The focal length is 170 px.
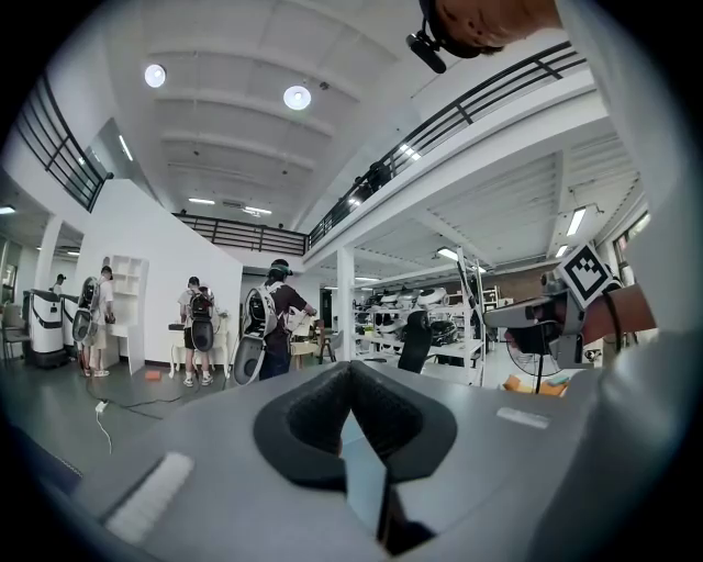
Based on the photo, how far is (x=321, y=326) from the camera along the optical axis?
6.302m

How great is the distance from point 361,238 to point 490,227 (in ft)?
8.644

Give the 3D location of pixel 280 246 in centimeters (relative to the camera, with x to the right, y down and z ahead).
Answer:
(-226.9, -107.5, 499.5)

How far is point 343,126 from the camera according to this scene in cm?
382.9

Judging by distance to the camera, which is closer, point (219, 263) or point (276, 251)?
point (219, 263)

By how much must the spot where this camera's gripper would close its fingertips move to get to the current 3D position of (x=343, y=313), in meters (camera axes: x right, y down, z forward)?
(-0.161, 0.553, 2.839)

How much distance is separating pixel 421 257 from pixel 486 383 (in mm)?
3541

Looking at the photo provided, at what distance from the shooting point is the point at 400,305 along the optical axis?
196.9 centimetres

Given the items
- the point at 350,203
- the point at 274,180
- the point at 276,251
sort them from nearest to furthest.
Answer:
the point at 350,203, the point at 276,251, the point at 274,180

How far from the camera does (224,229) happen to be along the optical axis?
4.074 meters

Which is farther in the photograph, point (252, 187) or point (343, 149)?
point (252, 187)

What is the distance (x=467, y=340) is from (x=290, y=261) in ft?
16.094

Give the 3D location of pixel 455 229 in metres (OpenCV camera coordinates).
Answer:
(2.028, -0.983, 2.864)

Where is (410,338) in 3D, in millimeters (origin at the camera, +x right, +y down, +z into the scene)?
(579, 583, 1536)

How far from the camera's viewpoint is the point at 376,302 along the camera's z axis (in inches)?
98.89

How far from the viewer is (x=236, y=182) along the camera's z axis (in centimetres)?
533.2

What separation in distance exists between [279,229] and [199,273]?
310.1 centimetres

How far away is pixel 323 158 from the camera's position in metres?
4.827

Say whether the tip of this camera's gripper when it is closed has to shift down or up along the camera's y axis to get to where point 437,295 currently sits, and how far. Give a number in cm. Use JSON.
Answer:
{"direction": "down", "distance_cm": 12.6}

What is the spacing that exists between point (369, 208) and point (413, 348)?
198.8cm

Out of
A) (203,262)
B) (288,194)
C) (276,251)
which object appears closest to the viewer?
(203,262)

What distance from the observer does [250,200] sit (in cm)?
649.5

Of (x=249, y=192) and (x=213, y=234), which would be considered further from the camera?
(x=249, y=192)

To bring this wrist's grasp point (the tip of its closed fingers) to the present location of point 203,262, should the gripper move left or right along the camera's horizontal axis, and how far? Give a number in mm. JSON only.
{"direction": "left", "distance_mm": 2773}

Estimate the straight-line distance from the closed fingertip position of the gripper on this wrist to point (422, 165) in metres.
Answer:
2.131

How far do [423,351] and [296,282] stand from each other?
556.6cm

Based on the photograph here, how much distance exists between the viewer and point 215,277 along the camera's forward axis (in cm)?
259.5
